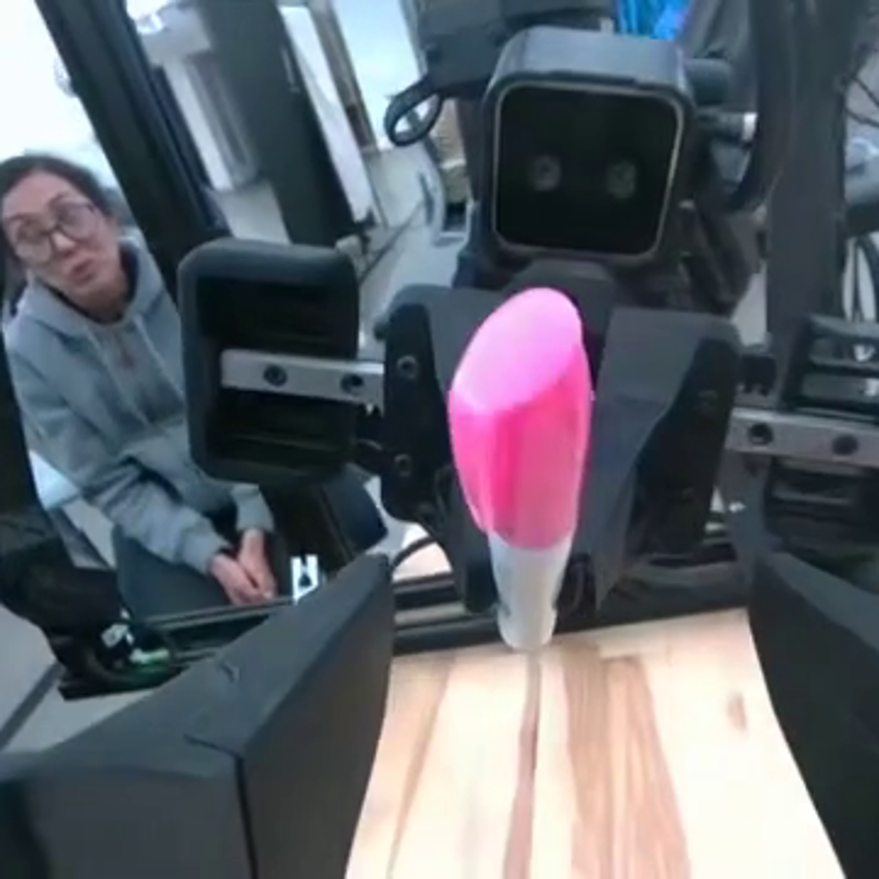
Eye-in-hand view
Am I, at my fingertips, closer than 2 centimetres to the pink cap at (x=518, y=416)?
No

